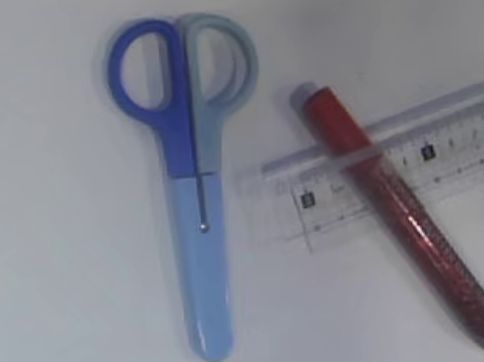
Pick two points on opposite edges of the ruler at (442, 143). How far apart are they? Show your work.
Actual size ~ 3.6 cm
Opposite edges: (427, 102), (461, 191)
Size in pixels = sqrt((461 - 427)**2 + (191 - 102)**2) = 95 px
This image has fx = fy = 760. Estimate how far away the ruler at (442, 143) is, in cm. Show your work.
Depth = focal length * actual size / size in pixels = 760 * 3.6 / 95 = 28.8 cm
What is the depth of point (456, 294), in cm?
29.3
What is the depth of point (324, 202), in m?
0.284
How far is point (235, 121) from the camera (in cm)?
27.7
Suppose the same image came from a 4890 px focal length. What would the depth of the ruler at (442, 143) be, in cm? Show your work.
Depth = focal length * actual size / size in pixels = 4890 * 3.6 / 95 = 185.3 cm
